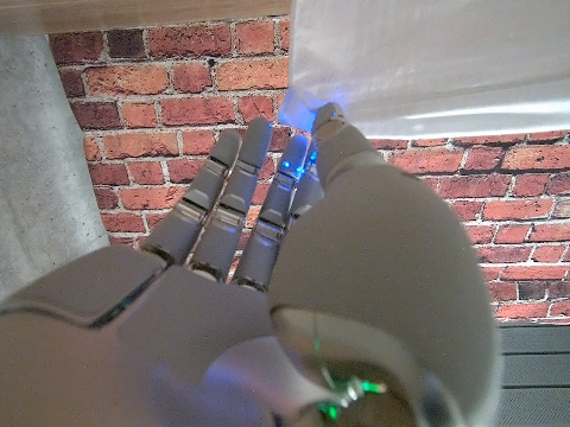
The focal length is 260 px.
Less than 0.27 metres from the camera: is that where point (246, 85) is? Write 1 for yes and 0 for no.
0
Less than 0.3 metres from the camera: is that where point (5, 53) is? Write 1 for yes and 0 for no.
0
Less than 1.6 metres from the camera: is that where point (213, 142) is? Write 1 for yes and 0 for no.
1
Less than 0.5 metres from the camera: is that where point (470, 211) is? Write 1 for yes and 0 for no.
0
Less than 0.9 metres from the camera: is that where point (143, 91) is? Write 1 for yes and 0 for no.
1
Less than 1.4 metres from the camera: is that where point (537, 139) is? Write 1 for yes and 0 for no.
1
